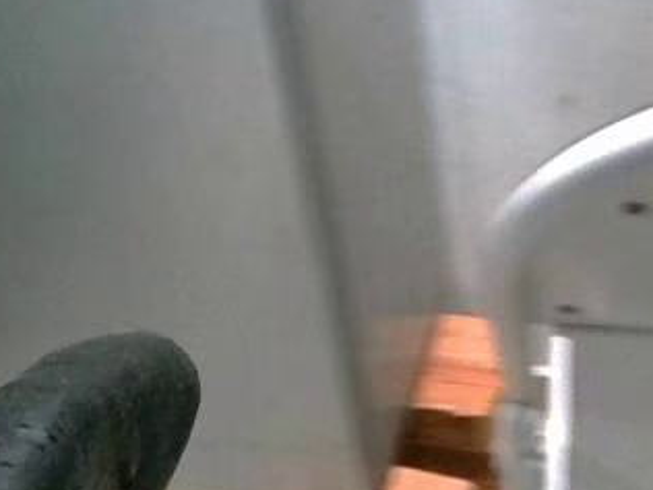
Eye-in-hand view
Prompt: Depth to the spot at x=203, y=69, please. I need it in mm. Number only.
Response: 565

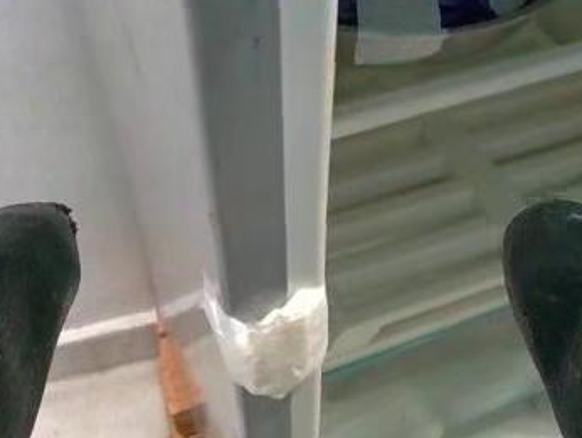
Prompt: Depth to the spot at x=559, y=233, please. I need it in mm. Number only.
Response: 91

